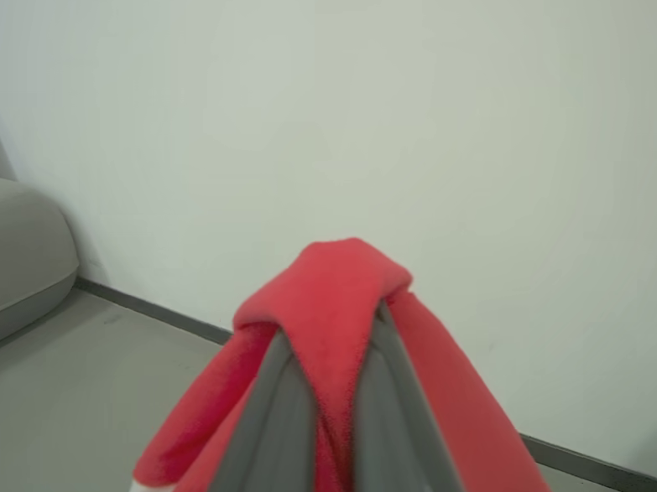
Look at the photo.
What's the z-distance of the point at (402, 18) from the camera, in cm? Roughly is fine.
Maybe 47cm.
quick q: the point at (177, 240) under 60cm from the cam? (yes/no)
no
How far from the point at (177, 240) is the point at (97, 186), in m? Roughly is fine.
~0.25m
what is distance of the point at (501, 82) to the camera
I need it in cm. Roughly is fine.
I'd say 45cm.
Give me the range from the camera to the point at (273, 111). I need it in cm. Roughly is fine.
Close to 61cm.
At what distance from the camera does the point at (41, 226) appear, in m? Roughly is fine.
It's about 0.95m away.
